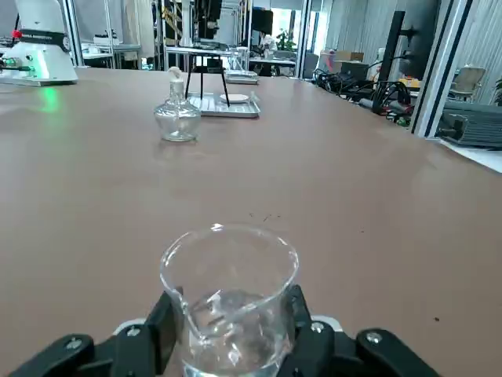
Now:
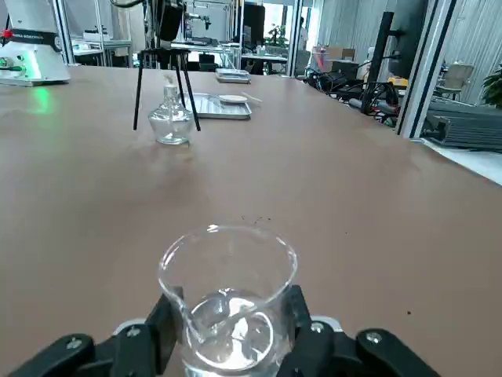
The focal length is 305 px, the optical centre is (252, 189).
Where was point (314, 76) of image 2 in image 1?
[323, 77]
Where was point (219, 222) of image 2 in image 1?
[223, 221]
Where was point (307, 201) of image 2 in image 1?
[319, 199]
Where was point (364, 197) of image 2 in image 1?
[380, 195]
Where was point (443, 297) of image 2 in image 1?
[474, 302]
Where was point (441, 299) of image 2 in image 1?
[473, 305]
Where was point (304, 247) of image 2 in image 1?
[318, 246]
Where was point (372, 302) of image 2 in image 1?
[394, 307]
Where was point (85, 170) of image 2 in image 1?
[87, 166]
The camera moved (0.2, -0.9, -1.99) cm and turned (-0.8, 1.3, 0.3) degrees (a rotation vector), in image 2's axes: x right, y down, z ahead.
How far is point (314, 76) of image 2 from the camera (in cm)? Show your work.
Same point in image 1: (323, 77)
Lens distortion: small
With the camera's turn undone = (323, 77) rotated by (0.8, -1.3, -0.3) degrees = (315, 72)
Shift in y = 72 − 76 = -4 px, too small to triangulate
Depth ≈ 146.6 cm
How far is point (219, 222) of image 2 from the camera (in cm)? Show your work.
Same point in image 1: (223, 221)
Lens distortion: small
With the camera's turn undone = (223, 221) rotated by (0.8, -1.3, -0.3) degrees = (216, 217)
Shift in y = 217 − 222 = -5 px, too small to triangulate
Depth ≈ 31.6 cm
